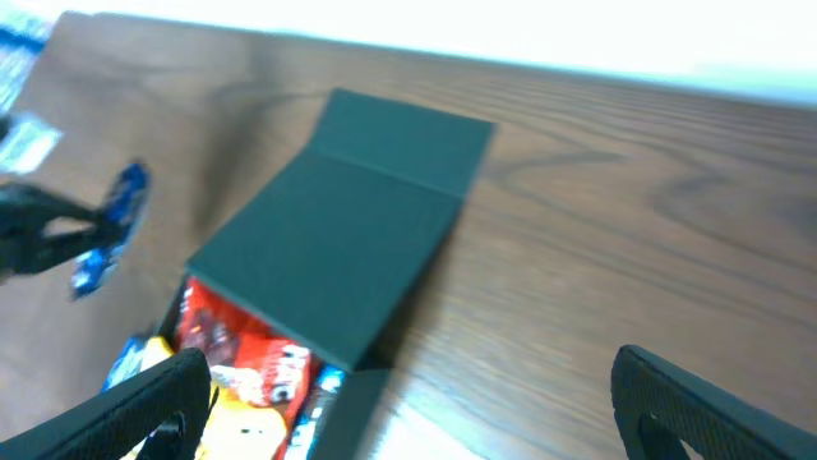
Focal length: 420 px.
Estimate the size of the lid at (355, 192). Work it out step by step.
Actual size ≈ 25.3 cm
Opposite edges: (267, 321), (414, 106)
Size in pixels = √((414 - 267)² + (321 - 106)²) = 260 px
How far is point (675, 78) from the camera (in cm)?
34.8
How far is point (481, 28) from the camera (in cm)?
41.5
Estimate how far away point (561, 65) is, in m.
0.388
